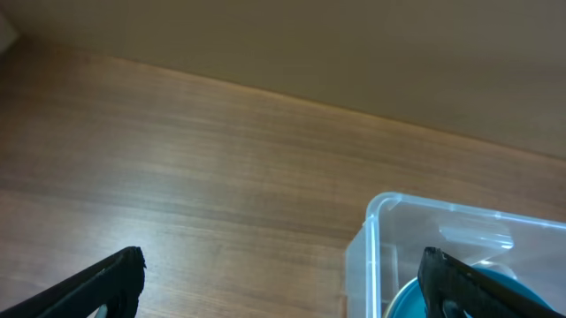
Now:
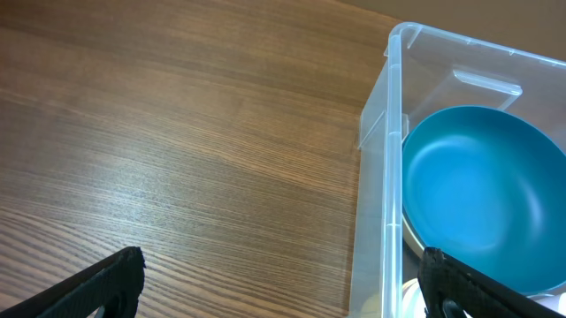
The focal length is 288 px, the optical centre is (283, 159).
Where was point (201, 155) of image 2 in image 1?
out of view
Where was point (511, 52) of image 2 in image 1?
[498, 217]
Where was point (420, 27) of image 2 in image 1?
[399, 198]
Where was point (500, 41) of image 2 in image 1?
[488, 136]
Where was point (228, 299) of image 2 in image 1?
out of view
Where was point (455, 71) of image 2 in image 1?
[440, 226]
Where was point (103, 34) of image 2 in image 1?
[74, 178]
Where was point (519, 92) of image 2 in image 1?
[510, 245]
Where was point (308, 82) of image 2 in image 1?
[289, 213]
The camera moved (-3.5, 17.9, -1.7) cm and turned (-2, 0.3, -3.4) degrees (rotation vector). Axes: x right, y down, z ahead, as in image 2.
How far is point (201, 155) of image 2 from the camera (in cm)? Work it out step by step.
Same point in image 1: out of view, so can't triangulate
Estimated depth ~ 35.3 cm
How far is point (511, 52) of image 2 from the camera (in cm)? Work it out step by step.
Same point in image 1: (498, 217)
Lens distortion: small
Corrected for the turn = (498, 217) rotated by (2, -0.3, 3.4) degrees = (491, 219)
Shift in y = 219 - 52 = 167 px
Pixels from centre = 219 - 159 = 60 px
Depth = (focal length * move down - pixels from centre * move ahead) / shift = (288 * 17.9 - 60 * (-1.7)) / 167 = (5155.2 - (-102)) / 167 = 5257.2 / 167 = 31.5 cm
